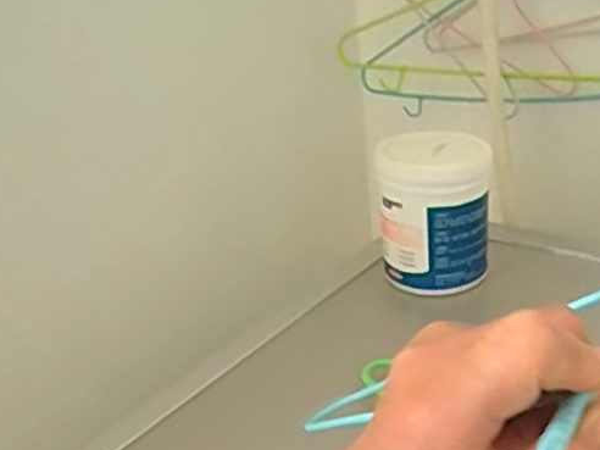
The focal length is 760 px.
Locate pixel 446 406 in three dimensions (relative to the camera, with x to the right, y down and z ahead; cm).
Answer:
(4.3, 5.2, 21.5)

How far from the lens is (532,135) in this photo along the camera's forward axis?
83.5cm

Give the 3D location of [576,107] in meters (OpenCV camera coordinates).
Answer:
(0.310, -0.133, 0.820)

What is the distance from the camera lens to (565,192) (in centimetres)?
81.8

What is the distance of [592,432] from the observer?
0.707 feet

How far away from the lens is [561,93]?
2.704 ft

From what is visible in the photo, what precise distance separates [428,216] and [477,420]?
1.304ft

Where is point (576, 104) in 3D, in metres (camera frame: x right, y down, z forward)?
(0.310, -0.137, 0.820)

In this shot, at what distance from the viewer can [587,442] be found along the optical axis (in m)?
0.215

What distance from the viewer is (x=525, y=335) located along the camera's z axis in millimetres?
203

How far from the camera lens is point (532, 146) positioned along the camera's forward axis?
83.4cm

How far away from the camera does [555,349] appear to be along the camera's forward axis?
199 millimetres

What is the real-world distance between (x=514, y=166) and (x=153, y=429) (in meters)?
0.497

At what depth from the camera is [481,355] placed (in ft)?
0.691
